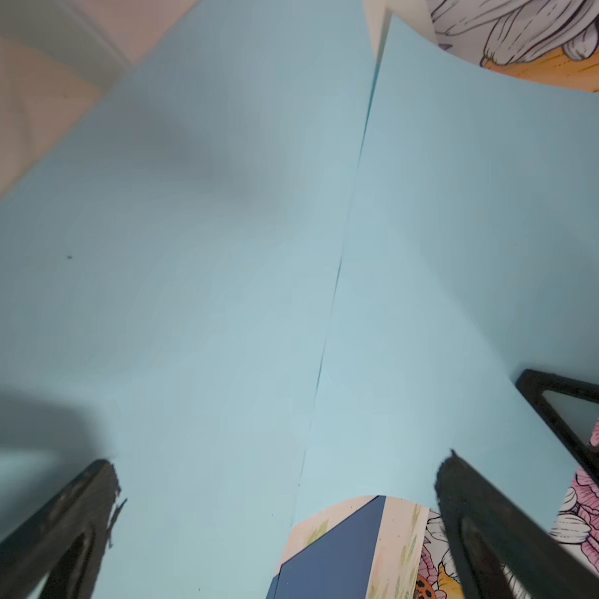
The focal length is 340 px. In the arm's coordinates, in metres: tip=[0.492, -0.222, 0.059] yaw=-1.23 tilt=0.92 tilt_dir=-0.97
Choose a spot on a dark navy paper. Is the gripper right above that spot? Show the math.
Dark navy paper: pixel (332, 563)
Spot straight below the gripper: (178, 413)
Gap right in the image ≈ 0.123 m
Gap up in the image ≈ -0.190 m
Image right, in the arm's axes = (cos(yaw), sin(yaw)) = (cos(-1.23), sin(-1.23)) = (0.334, -0.942)
Image up, in the arm's axes = (-sin(yaw), cos(yaw)) = (0.942, 0.334)
Move = gap right × image right + gap up × image up = 0.123 × (0.334, -0.942) + (-0.190) × (0.942, 0.334) = (-0.138, -0.179) m
Goal = tip + move = (0.492, -0.222) + (-0.138, -0.179) = (0.354, -0.401) m
Distance to move = √((-0.138)² + (-0.179)²) = 0.226 m
Lined up (within 0.02 m)? 0.226 ≥ 0.02, so no
